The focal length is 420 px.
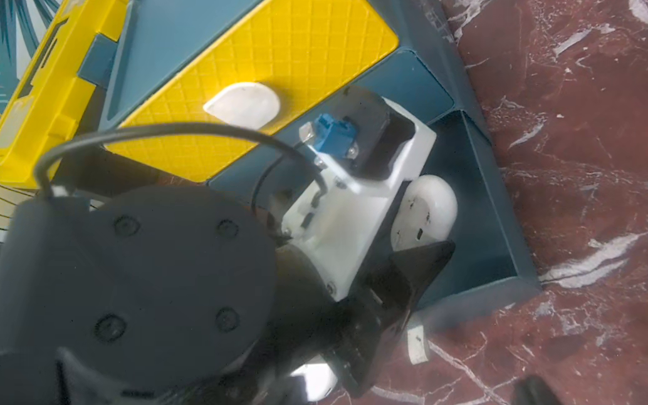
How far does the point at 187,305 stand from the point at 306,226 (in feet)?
0.37

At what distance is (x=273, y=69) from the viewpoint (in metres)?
0.25

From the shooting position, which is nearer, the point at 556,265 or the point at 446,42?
the point at 556,265

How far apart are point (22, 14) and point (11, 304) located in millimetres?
856

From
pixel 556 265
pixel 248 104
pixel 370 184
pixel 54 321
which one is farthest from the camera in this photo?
pixel 556 265

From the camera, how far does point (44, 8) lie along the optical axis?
0.81 m

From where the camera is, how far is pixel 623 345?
24.8 cm

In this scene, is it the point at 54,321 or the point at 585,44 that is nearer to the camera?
the point at 54,321

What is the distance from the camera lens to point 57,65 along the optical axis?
0.64 m

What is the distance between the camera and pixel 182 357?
121 mm

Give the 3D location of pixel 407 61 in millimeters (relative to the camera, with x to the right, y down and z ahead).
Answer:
(52, -82, 250)

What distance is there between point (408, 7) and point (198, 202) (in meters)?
0.21

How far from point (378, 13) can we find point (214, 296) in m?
0.16

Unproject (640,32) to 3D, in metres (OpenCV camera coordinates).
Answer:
(0.250, -0.124, 0.284)

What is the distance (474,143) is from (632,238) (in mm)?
123

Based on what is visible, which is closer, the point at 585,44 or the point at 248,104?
the point at 248,104

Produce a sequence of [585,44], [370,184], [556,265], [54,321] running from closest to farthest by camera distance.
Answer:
[54,321]
[370,184]
[556,265]
[585,44]

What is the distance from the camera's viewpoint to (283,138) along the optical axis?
0.994 ft

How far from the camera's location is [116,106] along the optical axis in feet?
0.96

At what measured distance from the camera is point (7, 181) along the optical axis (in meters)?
0.65

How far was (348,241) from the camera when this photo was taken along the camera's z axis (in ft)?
0.72

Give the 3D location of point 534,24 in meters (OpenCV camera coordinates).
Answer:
(0.195, -0.154, 0.350)

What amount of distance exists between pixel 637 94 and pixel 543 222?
0.12 m
